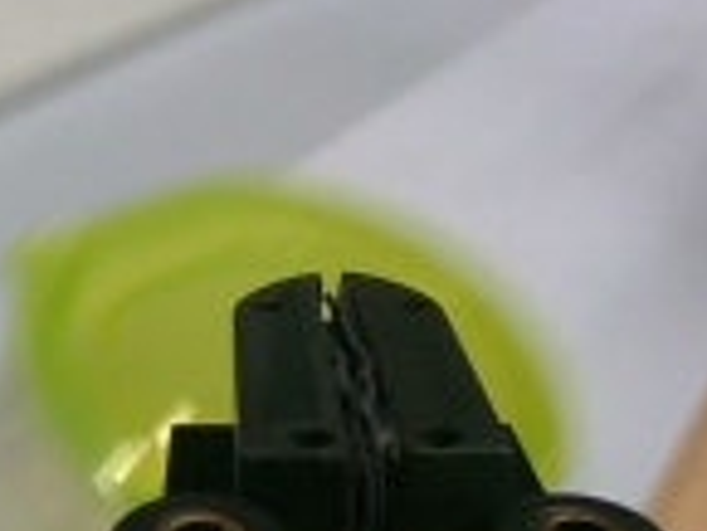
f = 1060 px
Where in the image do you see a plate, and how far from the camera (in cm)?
129,319, 20.3 centimeters

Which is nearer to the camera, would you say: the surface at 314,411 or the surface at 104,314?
The surface at 314,411.

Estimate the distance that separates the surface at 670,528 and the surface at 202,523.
25.9 centimeters.

